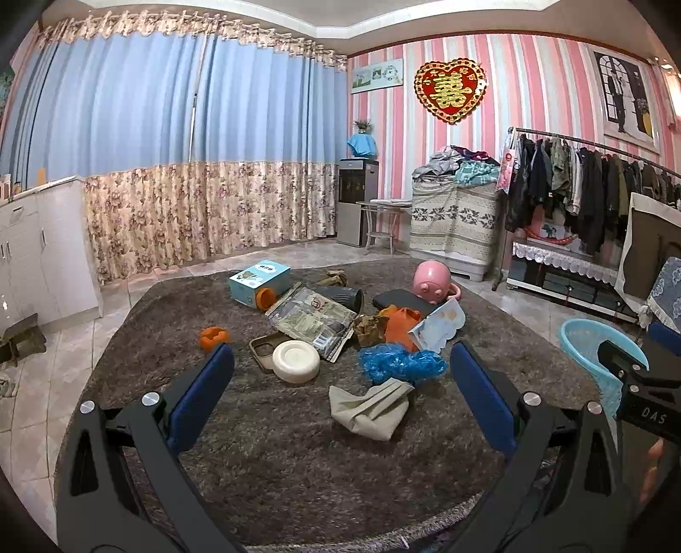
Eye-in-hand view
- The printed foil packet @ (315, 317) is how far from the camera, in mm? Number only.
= 388
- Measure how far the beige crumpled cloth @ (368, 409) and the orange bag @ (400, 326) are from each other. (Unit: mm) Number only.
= 167
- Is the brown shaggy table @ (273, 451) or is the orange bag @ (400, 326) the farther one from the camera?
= orange bag
